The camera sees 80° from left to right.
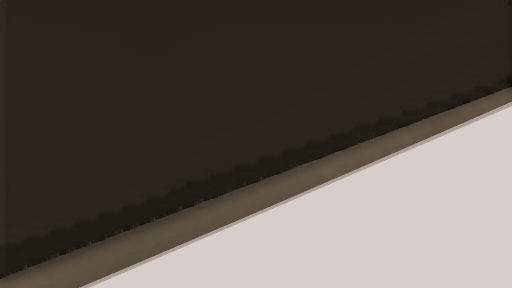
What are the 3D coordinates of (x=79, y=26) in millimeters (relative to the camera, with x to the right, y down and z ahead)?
(-45, -30, 78)

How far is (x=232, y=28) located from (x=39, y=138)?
0.09m

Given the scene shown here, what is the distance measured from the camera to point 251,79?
14.9 centimetres

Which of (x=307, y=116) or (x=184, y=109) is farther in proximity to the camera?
(x=307, y=116)

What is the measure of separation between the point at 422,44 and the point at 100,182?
0.23 meters

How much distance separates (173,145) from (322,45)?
4.25 inches

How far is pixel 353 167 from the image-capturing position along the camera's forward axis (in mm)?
704

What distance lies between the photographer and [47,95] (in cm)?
9.8

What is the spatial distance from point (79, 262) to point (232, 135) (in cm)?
39.4

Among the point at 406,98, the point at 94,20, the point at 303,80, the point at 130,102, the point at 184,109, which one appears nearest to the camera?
the point at 94,20

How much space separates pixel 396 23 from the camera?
0.512ft

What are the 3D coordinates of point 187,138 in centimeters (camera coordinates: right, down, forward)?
(-4.3, -0.3, 19.3)

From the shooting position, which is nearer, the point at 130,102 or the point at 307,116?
the point at 130,102

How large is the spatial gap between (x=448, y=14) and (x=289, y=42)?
0.11 meters

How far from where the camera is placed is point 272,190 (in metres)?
0.62

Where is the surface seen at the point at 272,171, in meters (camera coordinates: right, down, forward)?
(0.029, 0.049, 0.549)

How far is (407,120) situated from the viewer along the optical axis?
675 mm

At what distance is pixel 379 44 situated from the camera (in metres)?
0.17

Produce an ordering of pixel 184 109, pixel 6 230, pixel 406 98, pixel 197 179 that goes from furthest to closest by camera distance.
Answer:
pixel 406 98
pixel 197 179
pixel 6 230
pixel 184 109

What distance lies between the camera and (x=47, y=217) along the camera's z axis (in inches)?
9.20

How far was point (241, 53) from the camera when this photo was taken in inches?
4.81

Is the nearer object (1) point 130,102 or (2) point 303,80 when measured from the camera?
(1) point 130,102
